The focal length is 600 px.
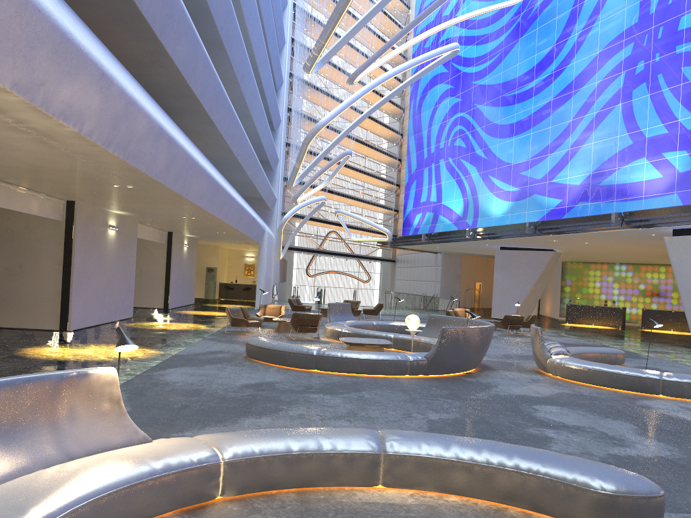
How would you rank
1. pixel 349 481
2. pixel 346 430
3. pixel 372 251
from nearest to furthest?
pixel 349 481
pixel 346 430
pixel 372 251

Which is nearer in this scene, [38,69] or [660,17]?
[38,69]

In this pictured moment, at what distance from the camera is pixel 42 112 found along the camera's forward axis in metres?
6.69

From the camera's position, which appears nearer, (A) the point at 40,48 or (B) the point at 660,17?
(A) the point at 40,48

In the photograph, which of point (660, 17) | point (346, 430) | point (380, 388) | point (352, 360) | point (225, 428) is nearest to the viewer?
point (346, 430)

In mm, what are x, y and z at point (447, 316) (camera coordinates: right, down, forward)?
(2591, 951, 15260)

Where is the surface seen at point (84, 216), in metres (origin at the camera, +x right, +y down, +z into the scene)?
(-7.08, -1.72, 16.24)

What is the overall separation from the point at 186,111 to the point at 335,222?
32.3m

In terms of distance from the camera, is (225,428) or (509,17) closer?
(225,428)

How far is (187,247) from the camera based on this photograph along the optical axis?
96.3ft

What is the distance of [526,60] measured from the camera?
1171 inches

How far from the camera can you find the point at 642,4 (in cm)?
2300

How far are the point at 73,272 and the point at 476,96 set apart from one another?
25437mm

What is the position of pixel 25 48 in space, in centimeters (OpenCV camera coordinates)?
(-309, -223, 578)

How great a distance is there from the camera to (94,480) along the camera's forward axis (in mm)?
3842

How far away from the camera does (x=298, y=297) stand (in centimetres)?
3986

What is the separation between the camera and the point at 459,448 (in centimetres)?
507

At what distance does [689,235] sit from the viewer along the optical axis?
20754 mm

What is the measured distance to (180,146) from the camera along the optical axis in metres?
11.7

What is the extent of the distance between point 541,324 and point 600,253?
5.33m

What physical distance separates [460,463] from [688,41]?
21877 mm

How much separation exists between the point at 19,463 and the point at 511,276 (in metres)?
31.9

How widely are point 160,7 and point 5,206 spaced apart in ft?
18.7
